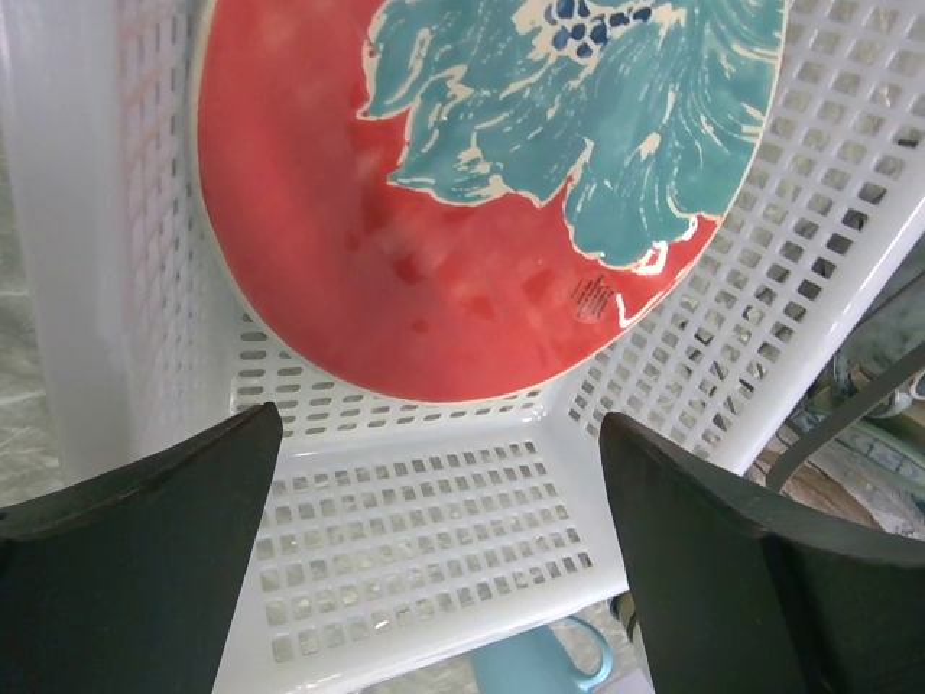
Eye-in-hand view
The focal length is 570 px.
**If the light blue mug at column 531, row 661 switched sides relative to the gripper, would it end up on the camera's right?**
no

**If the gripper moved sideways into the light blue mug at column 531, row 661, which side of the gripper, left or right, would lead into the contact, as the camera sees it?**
right

